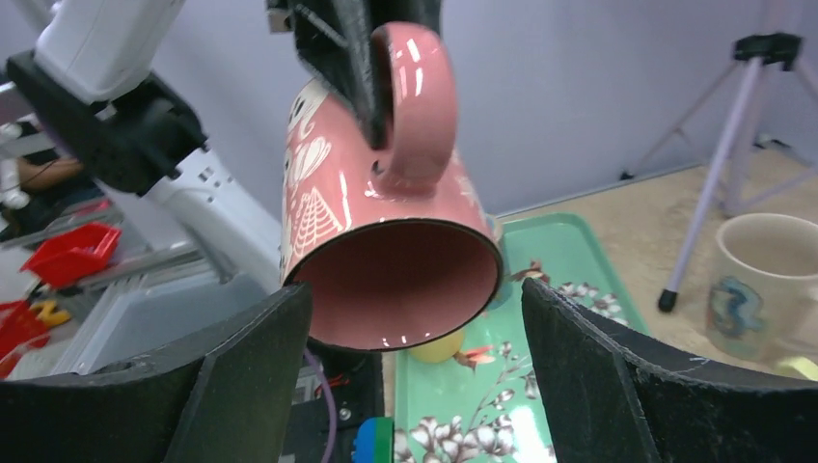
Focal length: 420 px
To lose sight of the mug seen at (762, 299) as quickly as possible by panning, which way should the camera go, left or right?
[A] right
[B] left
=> B
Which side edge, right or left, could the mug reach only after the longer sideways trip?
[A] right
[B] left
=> B
